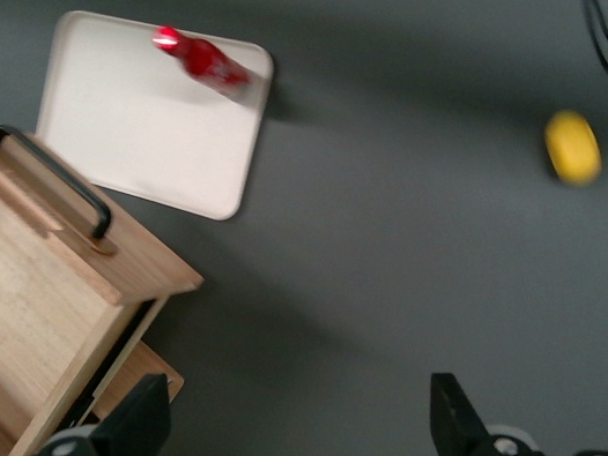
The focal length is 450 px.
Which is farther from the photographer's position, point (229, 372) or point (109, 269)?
point (229, 372)

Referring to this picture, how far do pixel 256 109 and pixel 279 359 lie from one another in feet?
1.251

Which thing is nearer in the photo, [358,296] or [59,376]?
[59,376]

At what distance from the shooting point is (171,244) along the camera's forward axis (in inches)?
28.21

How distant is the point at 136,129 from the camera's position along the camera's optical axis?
0.724 m

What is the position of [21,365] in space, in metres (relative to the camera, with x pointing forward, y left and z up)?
(0.511, 0.318, -0.155)

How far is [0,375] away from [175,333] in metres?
0.246

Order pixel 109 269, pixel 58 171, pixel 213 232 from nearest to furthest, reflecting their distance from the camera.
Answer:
1. pixel 109 269
2. pixel 58 171
3. pixel 213 232

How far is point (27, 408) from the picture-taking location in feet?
1.672

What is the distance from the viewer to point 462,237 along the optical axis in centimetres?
60.6

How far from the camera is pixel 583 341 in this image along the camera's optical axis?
1.876ft

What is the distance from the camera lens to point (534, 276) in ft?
1.918

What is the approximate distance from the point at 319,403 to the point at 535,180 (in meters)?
0.443

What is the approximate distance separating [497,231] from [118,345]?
482 mm

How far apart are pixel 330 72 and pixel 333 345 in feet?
1.316

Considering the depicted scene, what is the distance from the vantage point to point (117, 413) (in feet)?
0.385

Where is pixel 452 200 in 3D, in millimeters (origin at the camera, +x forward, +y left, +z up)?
(608, -206, 39)

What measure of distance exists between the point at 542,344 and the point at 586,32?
16.36 inches

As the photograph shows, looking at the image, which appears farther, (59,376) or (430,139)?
(430,139)

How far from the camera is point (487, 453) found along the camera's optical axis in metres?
0.092

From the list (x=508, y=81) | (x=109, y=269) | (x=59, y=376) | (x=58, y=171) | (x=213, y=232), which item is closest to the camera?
(x=109, y=269)

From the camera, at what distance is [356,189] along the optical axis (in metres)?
0.641

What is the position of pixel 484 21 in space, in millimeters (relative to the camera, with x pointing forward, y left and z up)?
(589, -245, 280)
